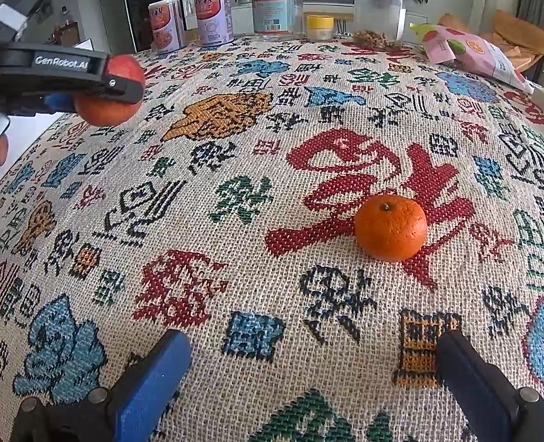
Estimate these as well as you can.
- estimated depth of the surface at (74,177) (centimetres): 22
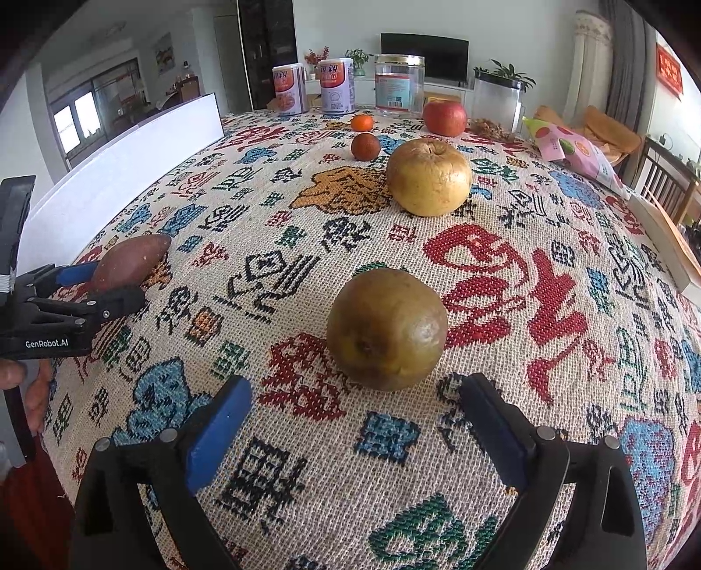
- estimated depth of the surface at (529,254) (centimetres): 17
